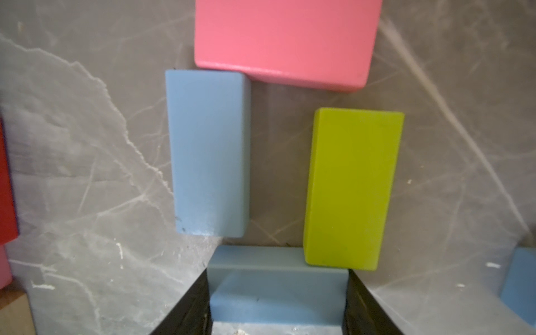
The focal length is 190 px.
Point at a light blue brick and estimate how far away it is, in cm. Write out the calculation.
Location: (261, 258)
Edges: (208, 283), (347, 288)
Apparent size = √((347 - 208)² + (288 - 283)²) = 139 px
Real size ≈ 5.8 cm
Depth = focal length · real size / apparent size = 190 · 5.8 / 139 = 7.9 cm
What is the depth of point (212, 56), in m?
0.063
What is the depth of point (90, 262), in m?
0.099
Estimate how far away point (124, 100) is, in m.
0.081
